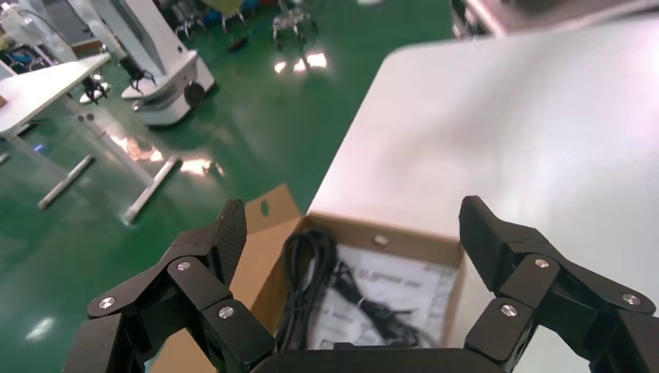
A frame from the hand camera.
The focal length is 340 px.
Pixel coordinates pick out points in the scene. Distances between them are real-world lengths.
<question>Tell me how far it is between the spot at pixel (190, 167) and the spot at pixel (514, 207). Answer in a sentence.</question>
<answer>The 3D distance between the spot at pixel (190, 167) and the spot at pixel (514, 207) comes to 77.6 in.</answer>
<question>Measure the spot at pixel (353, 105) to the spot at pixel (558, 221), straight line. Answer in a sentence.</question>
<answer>As the crow flies, the spot at pixel (353, 105) to the spot at pixel (558, 221) is 71.4 in.</answer>
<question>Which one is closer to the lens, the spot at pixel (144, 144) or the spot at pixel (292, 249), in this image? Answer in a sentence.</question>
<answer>Between the spot at pixel (144, 144) and the spot at pixel (292, 249), the one more in the foreground is the spot at pixel (292, 249).</answer>
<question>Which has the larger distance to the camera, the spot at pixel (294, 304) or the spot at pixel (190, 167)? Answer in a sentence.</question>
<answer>Between the spot at pixel (294, 304) and the spot at pixel (190, 167), the one lying at greater depth is the spot at pixel (190, 167).</answer>
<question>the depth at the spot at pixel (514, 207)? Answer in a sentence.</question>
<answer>Along the camera's viewing axis, the spot at pixel (514, 207) is 15.8 in out.</answer>
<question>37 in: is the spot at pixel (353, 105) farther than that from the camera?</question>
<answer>yes</answer>
